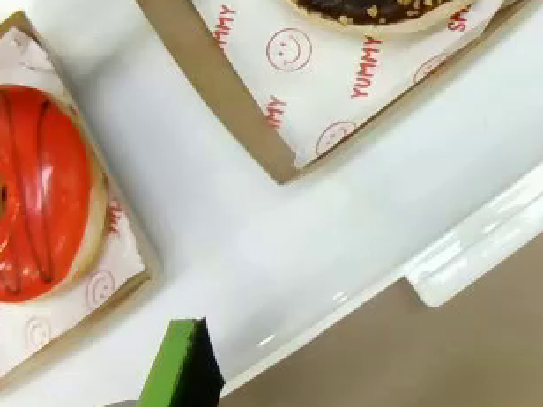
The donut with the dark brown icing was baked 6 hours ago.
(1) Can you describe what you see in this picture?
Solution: Two iced donuts, one red-orange and one dark brown with crumbly bits on top, sit partly in view on printed paper in cardboard trays on a white surface, with a green and black object at the bottom edge.
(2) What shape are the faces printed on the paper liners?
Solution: The printed faces are round.
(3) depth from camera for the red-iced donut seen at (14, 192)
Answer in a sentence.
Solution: The distance between the lens and the red-iced donut seen at (14, 192) is 9.5 in.
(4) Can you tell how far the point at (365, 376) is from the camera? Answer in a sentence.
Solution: The scene depth at the point at (365, 376) is 9.6 in.
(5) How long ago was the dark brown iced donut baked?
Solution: It was baked 6 hours ago.
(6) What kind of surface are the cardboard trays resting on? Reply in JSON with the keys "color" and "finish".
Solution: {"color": "white", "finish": "glossy"}
